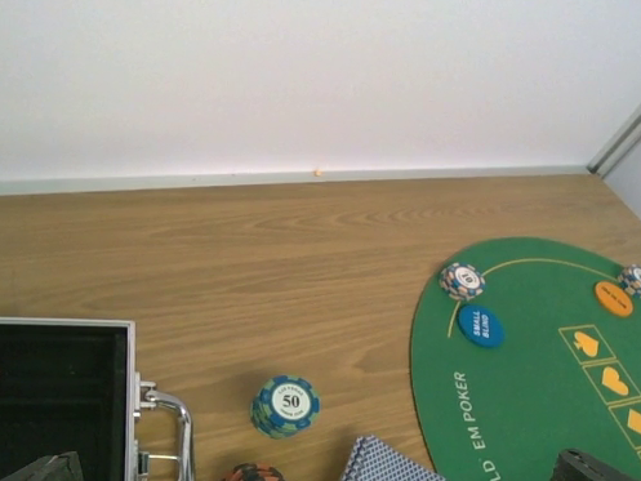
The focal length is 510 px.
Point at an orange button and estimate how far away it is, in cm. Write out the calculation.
Position in the image: (611, 297)
Edges: (597, 283), (628, 314)
Apparent size = sqrt((628 - 597)^2 + (314 - 283)^2) = 44 px
Real size ≈ 4.9 cm
Depth = focal length * real size / apparent size = 510 * 4.9 / 44 = 56.8 cm
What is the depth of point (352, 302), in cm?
47.1
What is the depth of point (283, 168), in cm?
57.8
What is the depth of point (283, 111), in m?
0.516
